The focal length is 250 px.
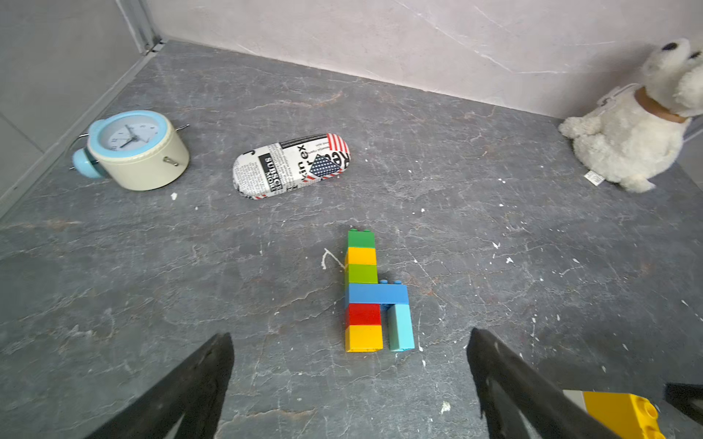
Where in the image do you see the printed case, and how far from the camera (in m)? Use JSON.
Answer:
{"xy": [292, 165], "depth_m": 0.318}

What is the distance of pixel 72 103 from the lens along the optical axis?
0.38 meters

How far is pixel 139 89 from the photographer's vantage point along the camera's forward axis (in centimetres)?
39.5

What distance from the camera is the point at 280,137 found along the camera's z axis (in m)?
0.39

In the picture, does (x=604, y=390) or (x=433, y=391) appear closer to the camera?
(x=433, y=391)

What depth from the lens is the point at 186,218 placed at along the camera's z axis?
0.30 m

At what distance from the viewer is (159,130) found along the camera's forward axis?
28.9 cm

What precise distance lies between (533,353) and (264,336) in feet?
0.98

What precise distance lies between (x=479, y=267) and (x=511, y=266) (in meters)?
0.05

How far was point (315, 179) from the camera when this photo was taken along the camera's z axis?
13.16 inches

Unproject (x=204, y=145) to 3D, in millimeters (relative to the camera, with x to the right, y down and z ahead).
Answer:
(-213, -89, 358)

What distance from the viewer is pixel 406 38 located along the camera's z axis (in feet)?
1.56

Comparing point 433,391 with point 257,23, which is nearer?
point 433,391

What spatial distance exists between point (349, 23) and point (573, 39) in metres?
0.43

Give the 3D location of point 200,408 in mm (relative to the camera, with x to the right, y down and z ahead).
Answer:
(-49, 61, 80)

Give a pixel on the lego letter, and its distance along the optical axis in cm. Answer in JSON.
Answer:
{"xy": [374, 293], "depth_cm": 25.5}

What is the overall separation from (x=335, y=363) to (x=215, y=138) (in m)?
0.33

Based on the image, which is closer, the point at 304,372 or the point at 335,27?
the point at 304,372

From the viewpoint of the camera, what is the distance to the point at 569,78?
0.52 m
